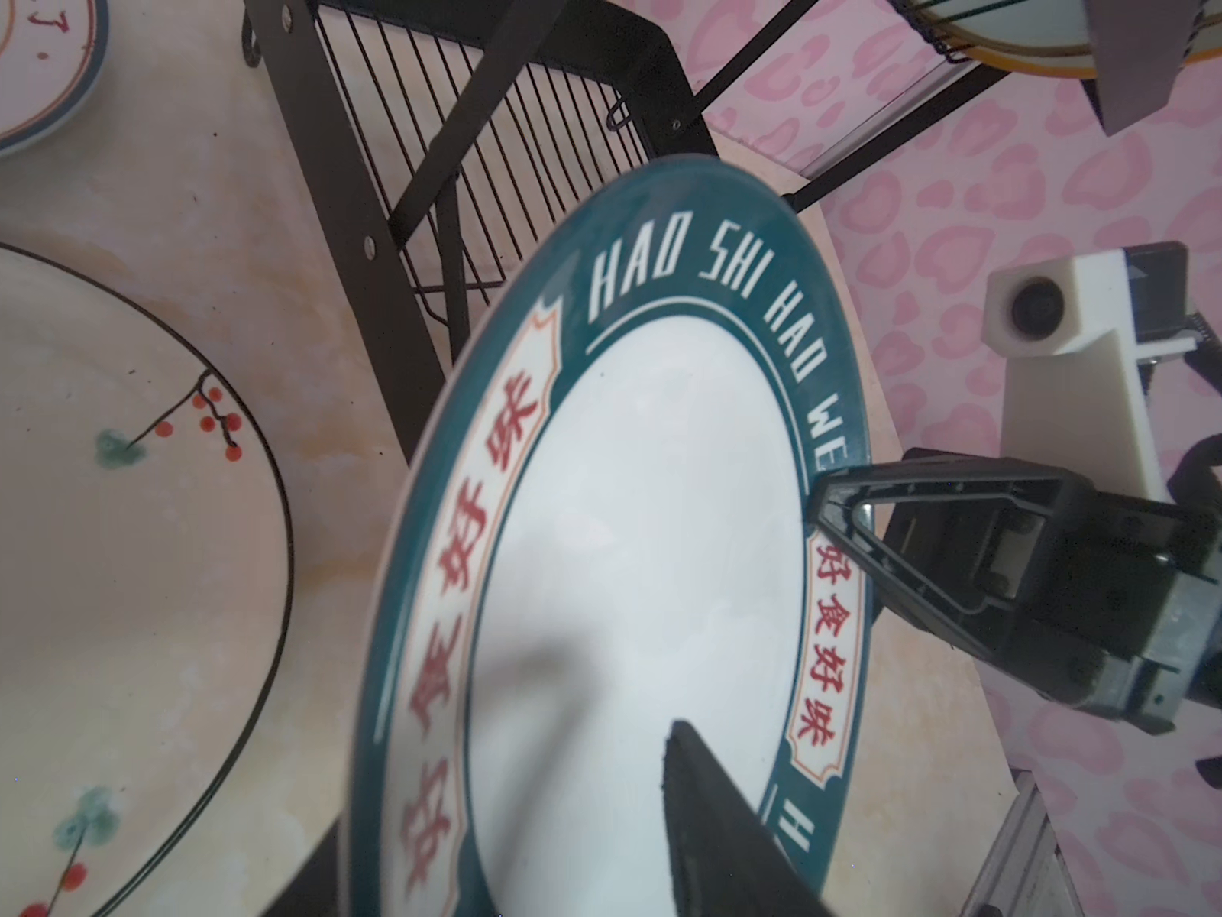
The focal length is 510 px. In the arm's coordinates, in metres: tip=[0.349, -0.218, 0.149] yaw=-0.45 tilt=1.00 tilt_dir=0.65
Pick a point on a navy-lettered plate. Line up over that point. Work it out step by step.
Navy-lettered plate: at (612, 590)
Spot straight below the gripper: (531, 753)
Gap right in the picture ≈ 0.021 m
Gap up in the picture ≈ 0.029 m
Picture right, in the arm's axes = (cos(yaw), sin(yaw)) = (cos(-0.45), sin(-0.45)) = (0.900, -0.435)
Picture up, in the arm's axes = (-sin(yaw), cos(yaw)) = (0.435, 0.900)
Move = gap right × picture right + gap up × picture up = 0.021 × (0.900, -0.435) + 0.029 × (0.435, 0.900) = (0.032, 0.017) m
Target = tip + move = (0.349, -0.218) + (0.032, 0.017) = (0.381, -0.201) m
Length of the move = √(0.032² + 0.017²) = 0.036 m
Lined up before moving (within 0.02 m)? 0.036 ≥ 0.02, so no
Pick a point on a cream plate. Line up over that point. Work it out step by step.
Cream plate: at (63, 568)
Spot straight below the gripper: (531, 753)
Gap right in the picture ≈ -0.090 m
Gap up in the picture ≈ 0.043 m
Picture right, in the arm's axes = (cos(yaw), sin(yaw)) = (cos(-0.45), sin(-0.45)) = (0.900, -0.435)
Picture up, in the arm's axes = (-sin(yaw), cos(yaw)) = (0.435, 0.900)
Move = gap right × picture right + gap up × picture up = -0.090 × (0.900, -0.435) + 0.043 × (0.435, 0.900) = (-0.062, 0.078) m
Target = tip + move = (0.349, -0.218) + (-0.062, 0.078) = (0.287, -0.140) m
Length of the move = √((-0.062)² + 0.078²) = 0.100 m
Lined up before moving (within 0.02 m)? 0.100 ≥ 0.02, so no
